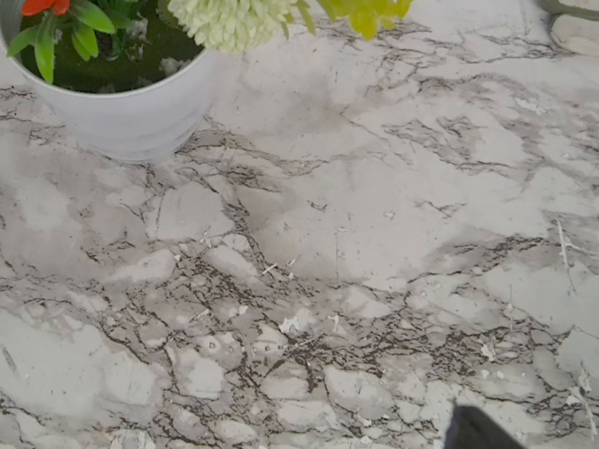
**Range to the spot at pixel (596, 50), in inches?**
around 16.4 in

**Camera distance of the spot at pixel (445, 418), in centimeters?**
around 31.6 cm

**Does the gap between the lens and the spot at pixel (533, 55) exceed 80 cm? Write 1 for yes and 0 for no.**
0

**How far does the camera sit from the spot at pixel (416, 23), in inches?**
around 15.9 in

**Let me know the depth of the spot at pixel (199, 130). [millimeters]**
around 342 mm

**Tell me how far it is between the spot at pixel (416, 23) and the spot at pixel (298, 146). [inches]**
around 5.9 in

